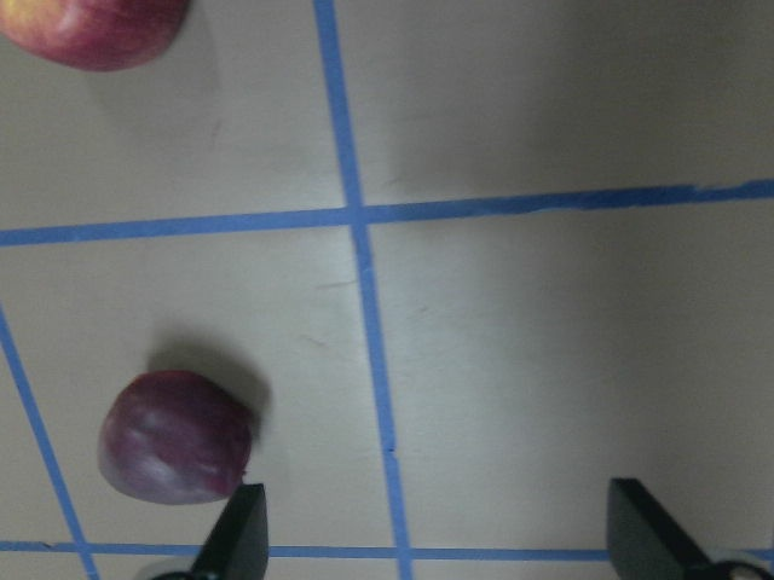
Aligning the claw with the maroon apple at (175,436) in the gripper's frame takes 13.0 cm left and 3.8 cm down.
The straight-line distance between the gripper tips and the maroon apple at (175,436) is 19.6 cm.
